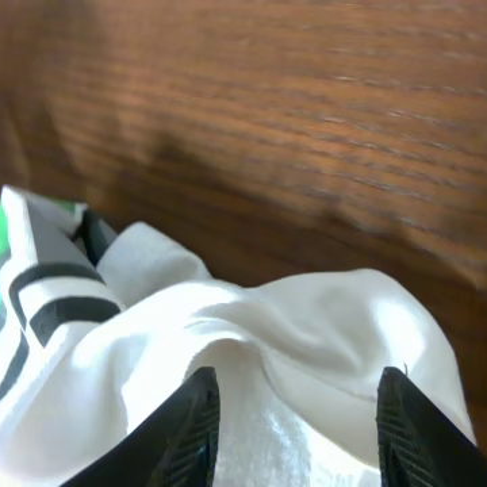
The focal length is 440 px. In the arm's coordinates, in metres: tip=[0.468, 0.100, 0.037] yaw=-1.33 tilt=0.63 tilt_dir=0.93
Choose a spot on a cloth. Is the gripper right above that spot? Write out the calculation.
Cloth: at (106, 313)
Where the gripper would land: (342, 372)
Offset right in the picture ≈ -0.057 m
Offset up in the picture ≈ 0.017 m
Picture right, in the arm's axes = (cos(yaw), sin(yaw)) = (cos(-1.33), sin(-1.33)) = (0.238, -0.971)
Picture up, in the arm's axes = (-sin(yaw), cos(yaw)) = (0.971, 0.238)
Move = offset right × picture right + offset up × picture up = -0.057 × (0.238, -0.971) + 0.017 × (0.971, 0.238) = (0.003, 0.059) m
New position = tip + move = (0.468, 0.100) + (0.003, 0.059) = (0.471, 0.159) m
Distance to move = √(0.003² + 0.059²) = 0.059 m
Lined up (within 0.02 m)? 0.059 ≥ 0.02, so no
